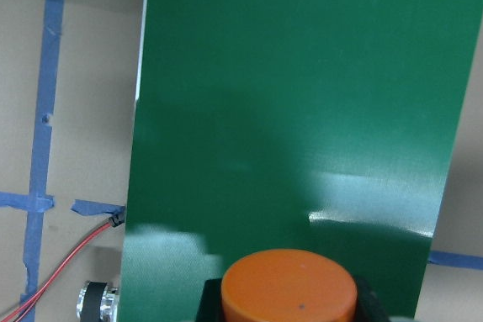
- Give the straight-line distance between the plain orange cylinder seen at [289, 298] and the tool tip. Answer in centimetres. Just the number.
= 3.5
